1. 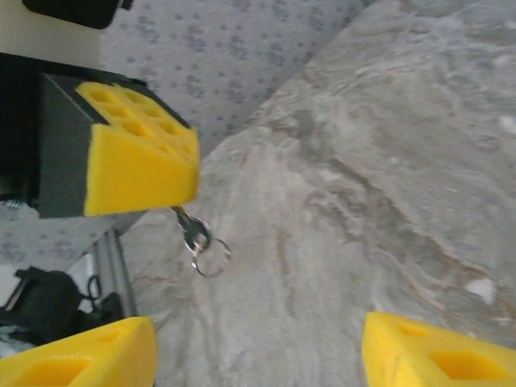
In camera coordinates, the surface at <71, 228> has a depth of 72.7 cm.
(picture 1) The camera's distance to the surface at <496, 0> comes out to 50.9 cm.
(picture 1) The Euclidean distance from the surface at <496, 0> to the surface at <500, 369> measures 60.5 cm.
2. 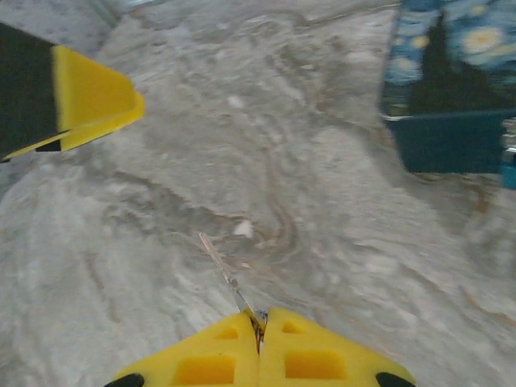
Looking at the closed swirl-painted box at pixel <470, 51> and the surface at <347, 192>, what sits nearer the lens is the closed swirl-painted box at pixel <470, 51>.
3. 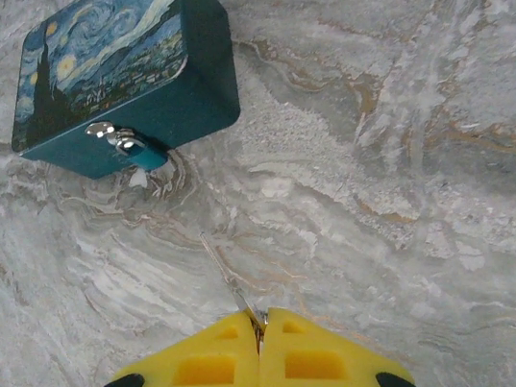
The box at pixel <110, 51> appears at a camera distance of 26.9 cm.
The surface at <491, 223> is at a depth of 20.1 cm.
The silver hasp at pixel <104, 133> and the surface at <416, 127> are 21.3 cm apart.
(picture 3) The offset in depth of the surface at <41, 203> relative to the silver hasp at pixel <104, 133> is 11.1 cm.
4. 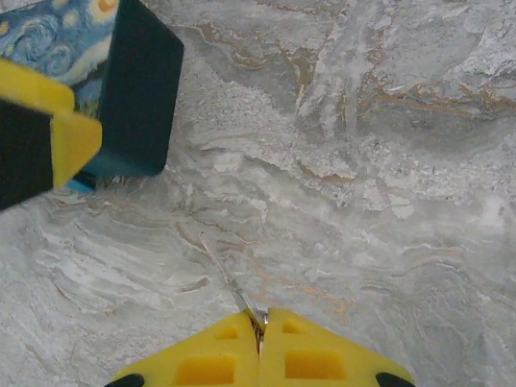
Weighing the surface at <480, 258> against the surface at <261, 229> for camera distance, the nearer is the surface at <480, 258>.
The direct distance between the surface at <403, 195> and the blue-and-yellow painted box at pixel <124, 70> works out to 20.0 cm.
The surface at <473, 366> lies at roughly 19.1 cm from the camera.
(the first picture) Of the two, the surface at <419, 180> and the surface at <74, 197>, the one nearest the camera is the surface at <74, 197>.
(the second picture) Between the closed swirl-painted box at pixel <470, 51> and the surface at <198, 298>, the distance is 29.3 cm.
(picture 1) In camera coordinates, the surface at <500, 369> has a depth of 6.5 cm.
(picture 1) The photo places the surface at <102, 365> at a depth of 6.8 cm.
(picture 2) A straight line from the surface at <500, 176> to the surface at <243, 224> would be 21.6 cm long.
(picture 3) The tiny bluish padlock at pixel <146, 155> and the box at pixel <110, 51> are 8.1 cm apart.
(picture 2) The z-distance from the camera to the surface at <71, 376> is 37.8 cm.
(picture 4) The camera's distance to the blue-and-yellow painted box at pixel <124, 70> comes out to 25.6 cm.
